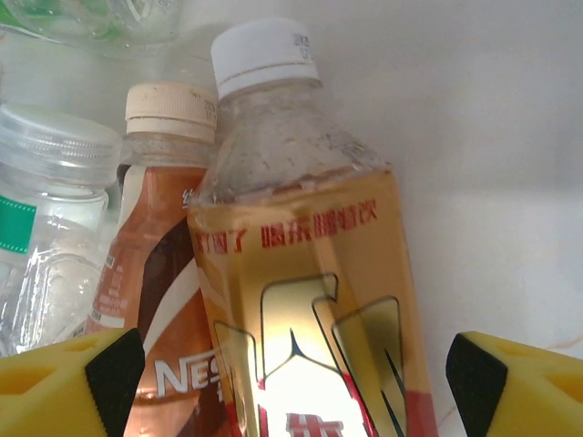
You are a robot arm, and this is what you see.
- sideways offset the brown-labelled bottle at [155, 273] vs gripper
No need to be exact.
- 5 cm to the left
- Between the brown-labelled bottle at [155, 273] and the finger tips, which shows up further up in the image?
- the brown-labelled bottle at [155, 273]
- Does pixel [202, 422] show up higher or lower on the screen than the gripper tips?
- lower
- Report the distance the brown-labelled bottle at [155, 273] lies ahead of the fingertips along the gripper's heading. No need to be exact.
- about 3 cm
